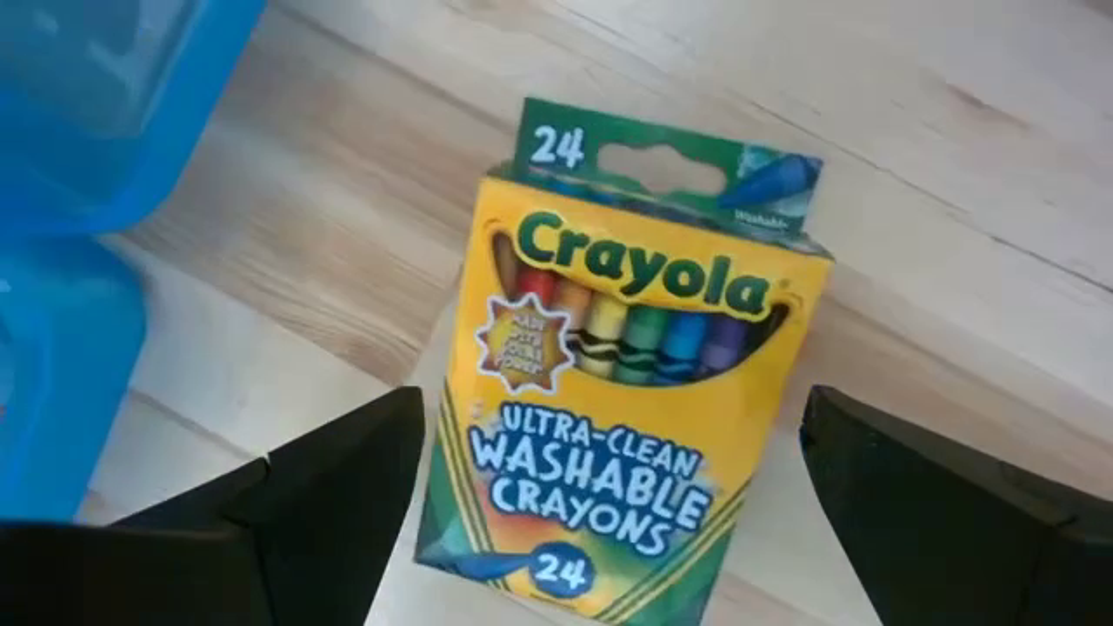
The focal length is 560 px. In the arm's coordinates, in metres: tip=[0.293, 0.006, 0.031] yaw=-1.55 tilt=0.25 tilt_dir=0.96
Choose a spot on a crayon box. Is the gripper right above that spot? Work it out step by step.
Crayon box: at (616, 400)
Spot straight below the gripper: (622, 393)
Offset right in the picture ~ -0.001 m
Offset up in the picture ~ -0.002 m
Picture right, in the arm's axes = (cos(yaw), sin(yaw)) = (cos(-1.55), sin(-1.55)) = (0.021, -1.000)
Picture up, in the arm's axes = (-sin(yaw), cos(yaw)) = (1.000, 0.021)
Move = offset right * picture right + offset up * picture up = -0.001 * (0.021, -1.000) + (-0.002) * (1.000, 0.021) = (-0.002, 0.001) m
New position = tip + move = (0.293, 0.006) + (-0.002, 0.001) = (0.291, 0.007) m
Length of the move = sqrt((-0.002)**2 + 0.001**2) = 0.002 m
Lined up (within 0.02 m)? 0.002 < 0.02, so yes
